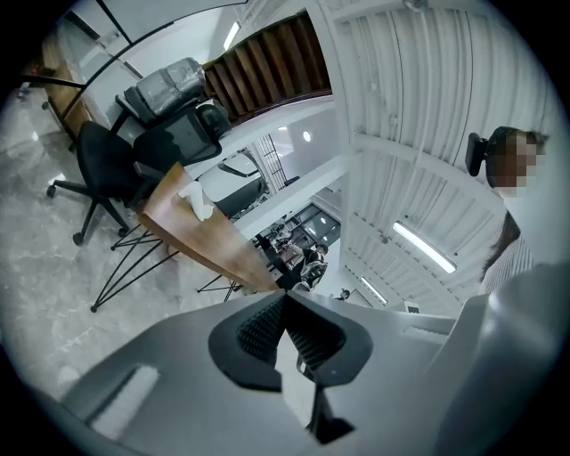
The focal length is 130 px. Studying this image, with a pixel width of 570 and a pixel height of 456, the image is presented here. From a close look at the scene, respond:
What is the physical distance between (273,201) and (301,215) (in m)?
2.95

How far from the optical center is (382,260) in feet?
9.61

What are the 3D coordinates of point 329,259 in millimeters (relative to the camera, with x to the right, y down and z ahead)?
(1575, 1177, 4564)

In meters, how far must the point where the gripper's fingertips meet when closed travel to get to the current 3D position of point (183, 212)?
0.45

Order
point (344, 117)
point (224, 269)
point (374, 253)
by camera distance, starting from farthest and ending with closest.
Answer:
point (374, 253) > point (344, 117) > point (224, 269)

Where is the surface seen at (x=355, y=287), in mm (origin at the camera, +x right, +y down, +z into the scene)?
(2427, 2078, 4051)

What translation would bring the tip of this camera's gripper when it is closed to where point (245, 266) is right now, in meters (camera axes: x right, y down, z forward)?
(-0.214, 0.157, 0.562)

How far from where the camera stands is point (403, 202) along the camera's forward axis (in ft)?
4.98

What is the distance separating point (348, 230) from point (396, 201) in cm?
163.5

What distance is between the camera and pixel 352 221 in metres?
3.02

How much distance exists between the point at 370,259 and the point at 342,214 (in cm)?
169.1

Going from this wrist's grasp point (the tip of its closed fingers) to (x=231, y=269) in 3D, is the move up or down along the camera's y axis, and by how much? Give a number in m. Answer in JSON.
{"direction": "down", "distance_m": 0.112}

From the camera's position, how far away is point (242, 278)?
0.54m

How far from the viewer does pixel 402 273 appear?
2.46m

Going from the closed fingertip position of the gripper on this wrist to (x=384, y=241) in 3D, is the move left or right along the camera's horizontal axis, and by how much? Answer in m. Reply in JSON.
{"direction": "right", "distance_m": 1.736}

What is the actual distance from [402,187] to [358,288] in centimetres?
376.2

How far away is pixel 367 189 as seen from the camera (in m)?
2.20

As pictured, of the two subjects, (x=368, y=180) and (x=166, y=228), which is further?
(x=368, y=180)

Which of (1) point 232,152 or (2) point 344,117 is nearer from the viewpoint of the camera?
(1) point 232,152

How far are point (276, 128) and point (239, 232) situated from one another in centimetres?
115.1

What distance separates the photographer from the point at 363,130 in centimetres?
154.6

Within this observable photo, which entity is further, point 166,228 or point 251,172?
point 251,172

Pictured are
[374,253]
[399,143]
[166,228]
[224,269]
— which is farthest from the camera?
[374,253]

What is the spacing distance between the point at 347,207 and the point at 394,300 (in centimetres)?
336.1

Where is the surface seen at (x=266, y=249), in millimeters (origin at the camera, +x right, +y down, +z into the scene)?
(-282, 366, 2075)

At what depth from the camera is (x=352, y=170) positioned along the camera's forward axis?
6.556ft

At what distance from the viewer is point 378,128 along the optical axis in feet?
4.38
